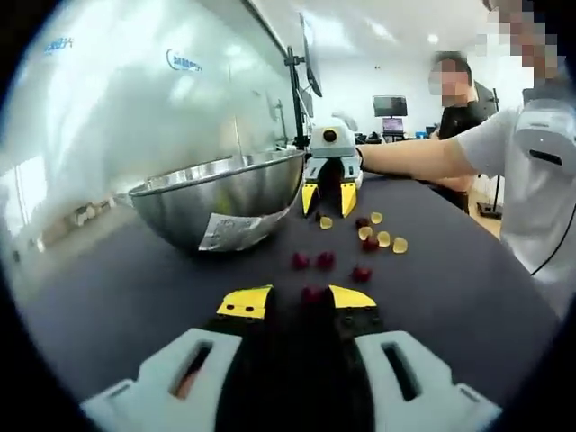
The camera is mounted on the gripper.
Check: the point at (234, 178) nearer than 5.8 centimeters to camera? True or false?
false
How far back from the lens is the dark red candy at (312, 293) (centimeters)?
12.7 centimeters
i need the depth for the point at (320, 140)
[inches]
12.3 inches
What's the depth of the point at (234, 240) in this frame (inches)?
6.2 inches
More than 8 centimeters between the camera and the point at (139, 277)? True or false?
true
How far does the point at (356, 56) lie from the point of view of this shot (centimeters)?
247.1 centimeters
